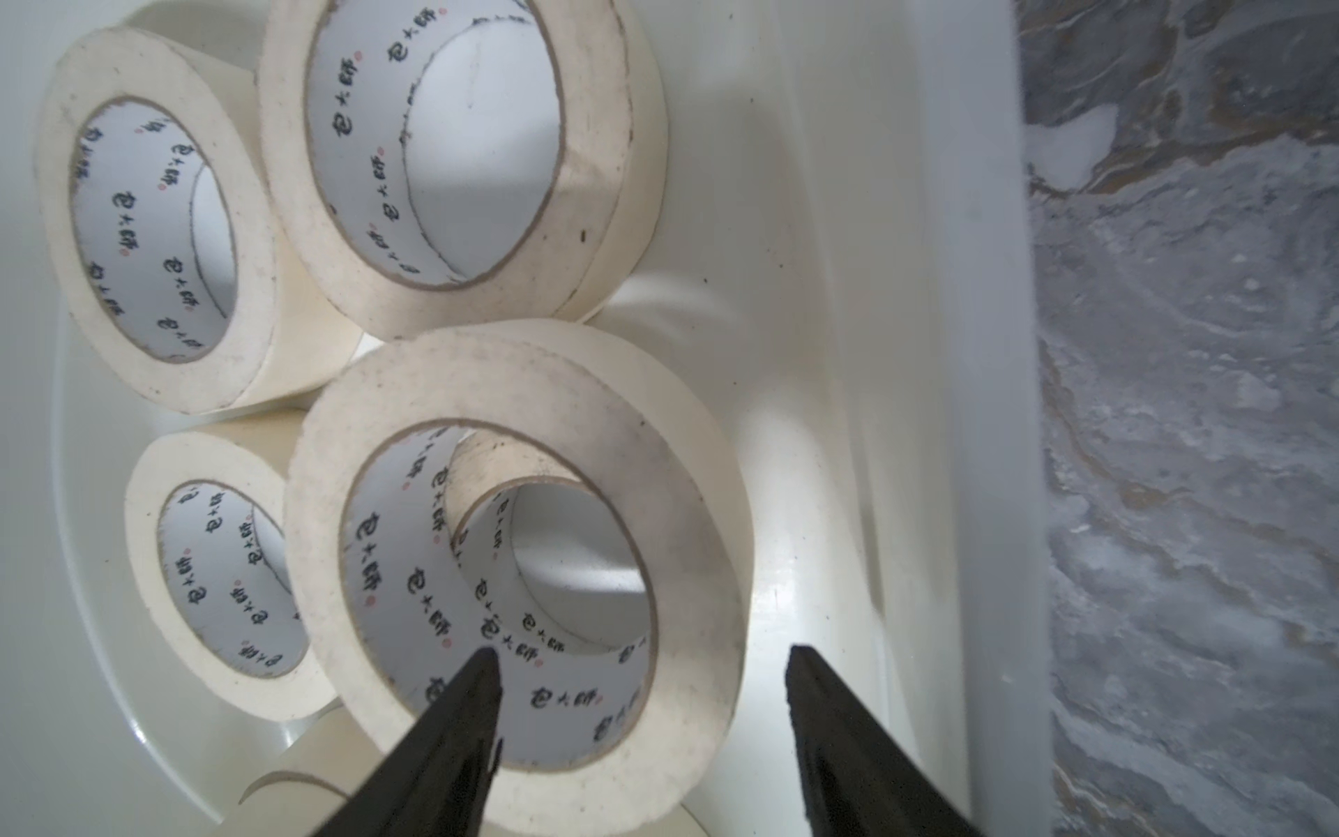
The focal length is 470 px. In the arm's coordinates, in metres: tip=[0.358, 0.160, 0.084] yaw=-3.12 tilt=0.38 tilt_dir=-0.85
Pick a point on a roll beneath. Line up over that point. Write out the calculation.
Roll beneath: at (507, 463)
Where the gripper would land: (650, 677)
Gap right in the image ≈ -0.051 m
Gap up in the image ≈ 0.028 m
Image right, in the arm's axes = (cos(yaw), sin(yaw)) = (cos(-3.12), sin(-3.12)) = (-1.000, -0.022)
Image up, in the arm's axes = (-sin(yaw), cos(yaw)) = (0.022, -1.000)
Move = gap right × image right + gap up × image up = -0.051 × (-1.000, -0.022) + 0.028 × (0.022, -1.000) = (0.052, -0.027) m
New position = tip + move = (0.358, 0.160) + (0.052, -0.027) = (0.410, 0.133) m
Distance to move = √(0.052² + (-0.027)²) = 0.059 m
Already lined up (within 0.02 m)? 0.059 ≥ 0.02, so no
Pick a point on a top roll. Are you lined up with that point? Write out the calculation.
Top roll: at (507, 378)
Where the gripper would land: (650, 677)
Gap right in the image ≈ -0.028 m
Gap up in the image ≈ 0.057 m
Image right, in the arm's axes = (cos(yaw), sin(yaw)) = (cos(-3.12), sin(-3.12)) = (-1.000, -0.022)
Image up, in the arm's axes = (-sin(yaw), cos(yaw)) = (0.022, -1.000)
Move = gap right × image right + gap up × image up = -0.028 × (-1.000, -0.022) + 0.057 × (0.022, -1.000) = (0.029, -0.056) m
New position = tip + move = (0.358, 0.160) + (0.029, -0.056) = (0.387, 0.104) m
Distance to move = √(0.029² + (-0.056)²) = 0.063 m
Lined up (within 0.02 m)? 0.063 ≥ 0.02, so no
